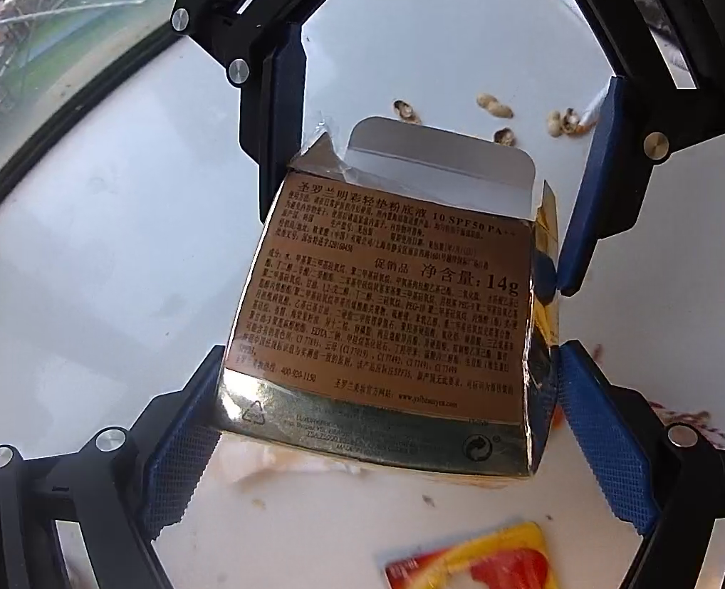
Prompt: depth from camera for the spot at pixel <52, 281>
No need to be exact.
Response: The camera is 29 centimeters from the spot at pixel <52, 281>.

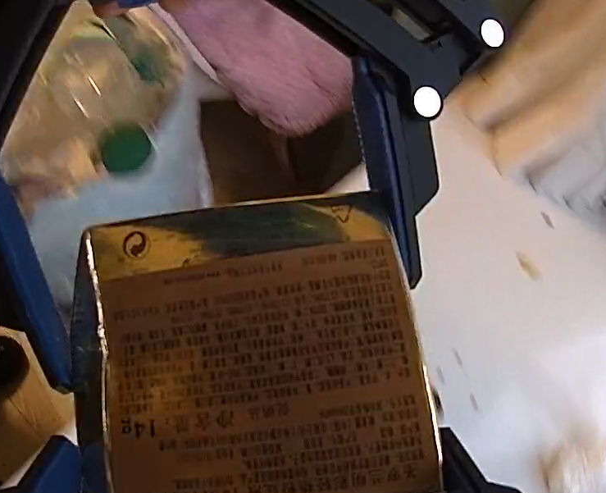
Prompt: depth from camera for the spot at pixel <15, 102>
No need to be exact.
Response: The camera is 10 centimeters from the spot at pixel <15, 102>.

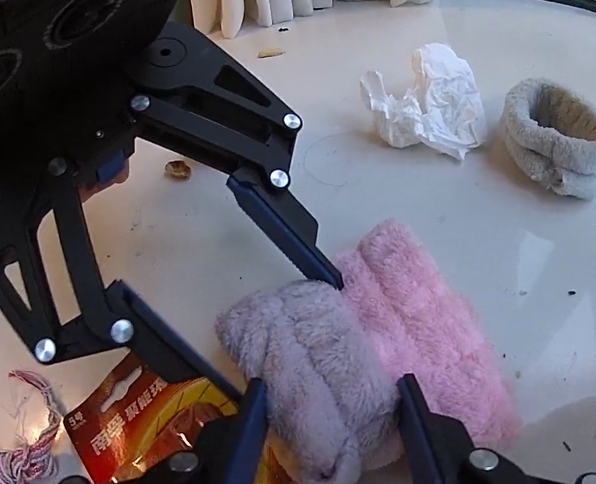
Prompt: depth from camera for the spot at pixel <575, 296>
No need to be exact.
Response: The camera is 15 centimeters from the spot at pixel <575, 296>.

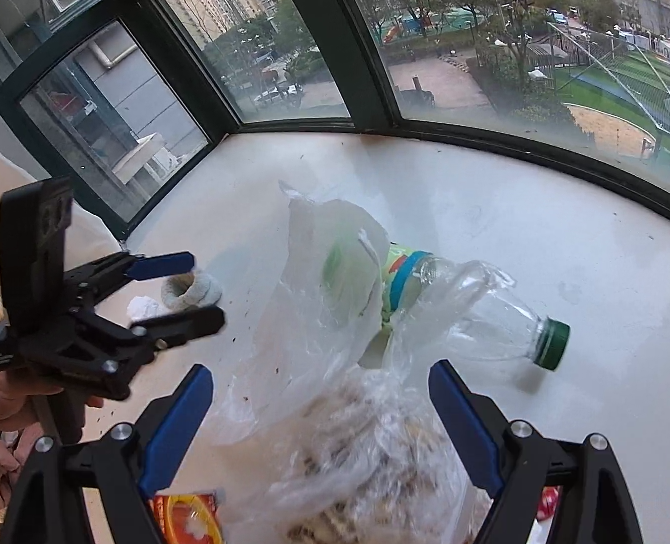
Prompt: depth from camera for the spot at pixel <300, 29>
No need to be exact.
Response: The camera is 36 centimeters from the spot at pixel <300, 29>.

